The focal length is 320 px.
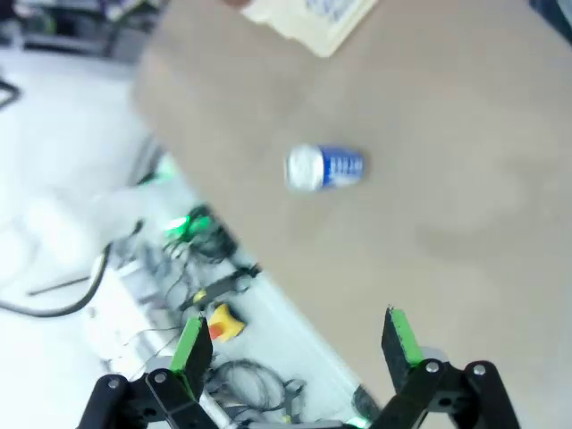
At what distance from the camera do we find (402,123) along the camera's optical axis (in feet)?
1.298

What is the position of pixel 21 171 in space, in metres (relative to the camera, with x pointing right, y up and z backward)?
(-0.984, 0.188, -0.898)

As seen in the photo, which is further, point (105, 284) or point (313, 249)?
point (105, 284)

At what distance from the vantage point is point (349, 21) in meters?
0.388

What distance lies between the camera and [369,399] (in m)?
0.594

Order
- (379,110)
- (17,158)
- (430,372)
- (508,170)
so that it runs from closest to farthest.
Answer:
(430,372), (508,170), (379,110), (17,158)

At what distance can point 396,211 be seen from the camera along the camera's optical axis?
1.389ft

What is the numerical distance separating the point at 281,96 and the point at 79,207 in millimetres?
485

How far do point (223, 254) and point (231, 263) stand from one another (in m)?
0.029

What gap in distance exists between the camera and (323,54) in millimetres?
429

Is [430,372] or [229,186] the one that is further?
[229,186]

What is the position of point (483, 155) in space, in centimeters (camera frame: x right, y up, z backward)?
(23.9, 8.3, -34.8)

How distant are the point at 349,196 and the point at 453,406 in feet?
1.262

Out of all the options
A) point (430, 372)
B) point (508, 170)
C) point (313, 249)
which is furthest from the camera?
point (313, 249)

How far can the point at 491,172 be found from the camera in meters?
0.346

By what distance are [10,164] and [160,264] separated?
2.315 ft

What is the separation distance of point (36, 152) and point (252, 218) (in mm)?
992

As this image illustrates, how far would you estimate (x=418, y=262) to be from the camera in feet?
1.371

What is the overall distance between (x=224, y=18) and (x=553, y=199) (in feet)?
1.974

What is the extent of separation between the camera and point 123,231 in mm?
678

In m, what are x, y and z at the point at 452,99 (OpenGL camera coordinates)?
(0.205, 0.154, -0.354)

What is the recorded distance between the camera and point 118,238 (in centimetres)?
67.2

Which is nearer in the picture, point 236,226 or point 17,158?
point 236,226
